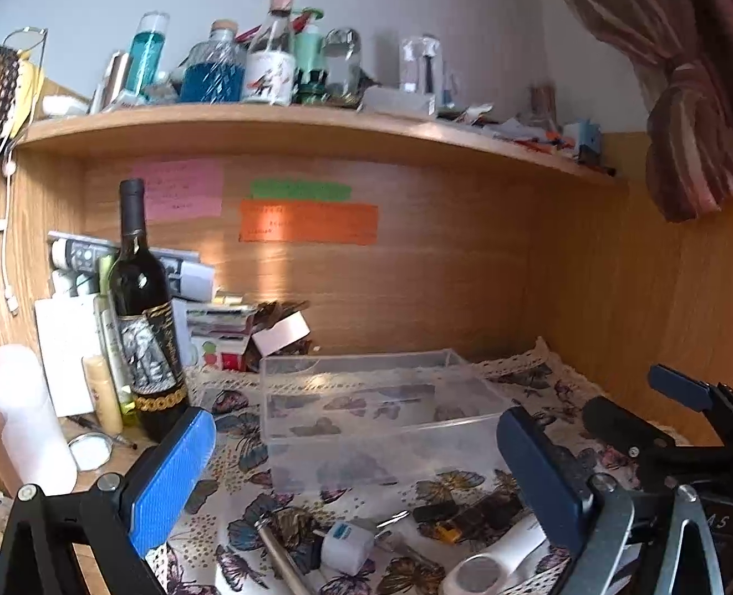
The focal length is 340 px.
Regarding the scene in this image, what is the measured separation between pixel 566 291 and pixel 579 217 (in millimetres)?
129

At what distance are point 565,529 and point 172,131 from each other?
1.242 feet

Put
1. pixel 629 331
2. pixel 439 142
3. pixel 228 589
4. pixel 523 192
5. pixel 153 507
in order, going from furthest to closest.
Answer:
pixel 523 192 → pixel 629 331 → pixel 439 142 → pixel 228 589 → pixel 153 507

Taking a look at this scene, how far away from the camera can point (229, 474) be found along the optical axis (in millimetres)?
286

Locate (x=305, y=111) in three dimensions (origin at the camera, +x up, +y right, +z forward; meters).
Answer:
(0.156, -0.050, 0.252)

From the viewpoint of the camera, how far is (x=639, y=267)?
1.198ft

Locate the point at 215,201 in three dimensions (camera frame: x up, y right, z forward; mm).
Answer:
(139, -215, 442)

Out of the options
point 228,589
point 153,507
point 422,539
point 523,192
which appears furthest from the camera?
point 523,192

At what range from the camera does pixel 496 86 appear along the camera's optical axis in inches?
20.08

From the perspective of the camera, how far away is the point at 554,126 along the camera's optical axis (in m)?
0.422

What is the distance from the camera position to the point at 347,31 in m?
0.328

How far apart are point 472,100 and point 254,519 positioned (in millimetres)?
668

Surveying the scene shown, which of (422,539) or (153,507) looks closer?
(153,507)

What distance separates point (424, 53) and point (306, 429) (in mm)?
552

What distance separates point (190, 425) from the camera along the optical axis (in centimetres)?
8.9

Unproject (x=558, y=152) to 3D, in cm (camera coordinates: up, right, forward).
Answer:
(17.8, 23.3, 33.8)

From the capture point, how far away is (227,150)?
40.1 centimetres

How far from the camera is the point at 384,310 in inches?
22.01

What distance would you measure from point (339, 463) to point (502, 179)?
525 millimetres

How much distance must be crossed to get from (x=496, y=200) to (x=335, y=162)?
0.951 feet

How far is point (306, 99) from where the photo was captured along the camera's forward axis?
0.295 m

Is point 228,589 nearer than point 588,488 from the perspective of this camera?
No

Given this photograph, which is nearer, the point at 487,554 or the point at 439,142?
the point at 487,554
